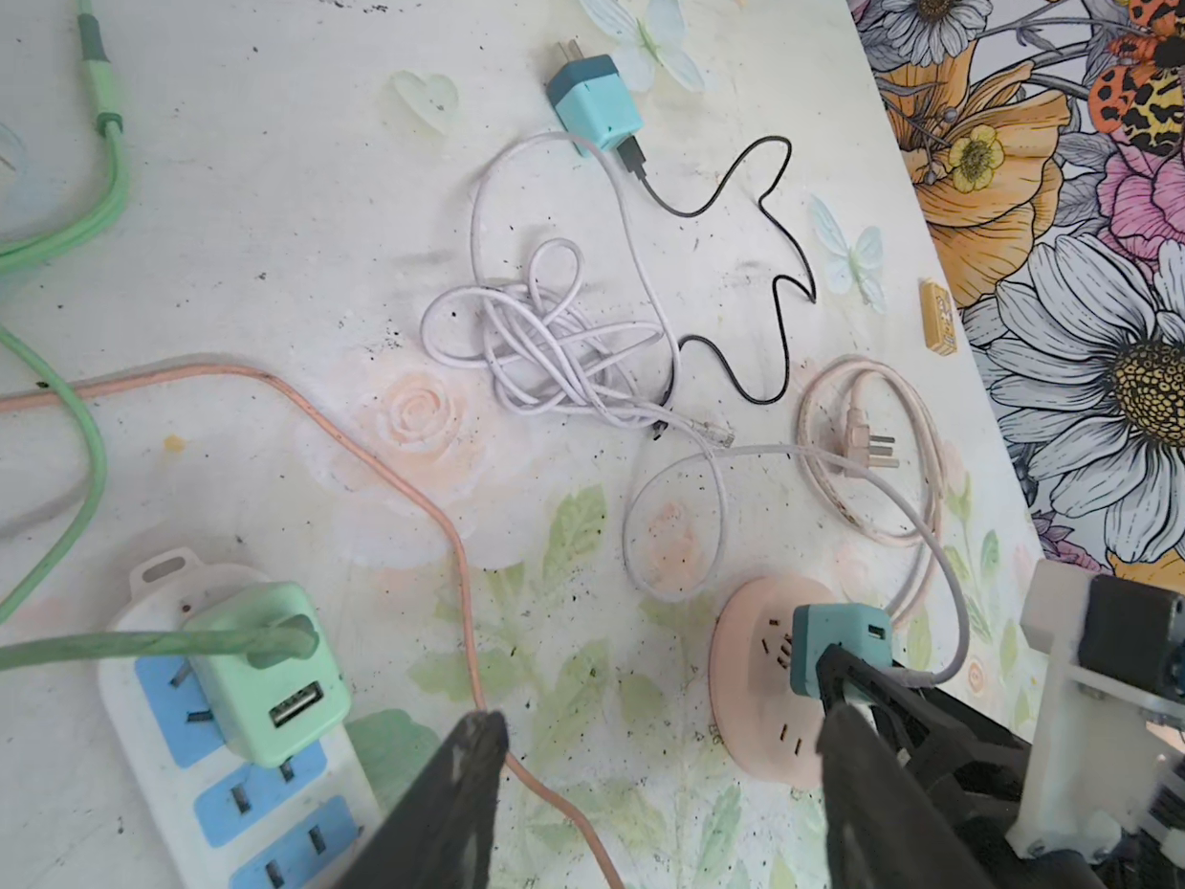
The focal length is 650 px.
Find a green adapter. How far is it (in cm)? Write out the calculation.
Pixel: (275, 700)
Opposite edges: (233, 594), (302, 750)
Apparent size = √((302 - 233)² + (750 - 594)²) = 171 px
Real size ≈ 4.3 cm
Depth = focal length × real size / apparent size = 650 × 4.3 / 171 = 16.3 cm
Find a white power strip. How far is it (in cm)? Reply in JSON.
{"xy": [262, 831], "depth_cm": 19.6}
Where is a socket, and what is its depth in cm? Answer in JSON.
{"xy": [766, 720], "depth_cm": 33.7}
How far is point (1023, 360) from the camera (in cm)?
70.8
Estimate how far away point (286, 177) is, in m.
0.279
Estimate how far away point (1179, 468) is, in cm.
62.6
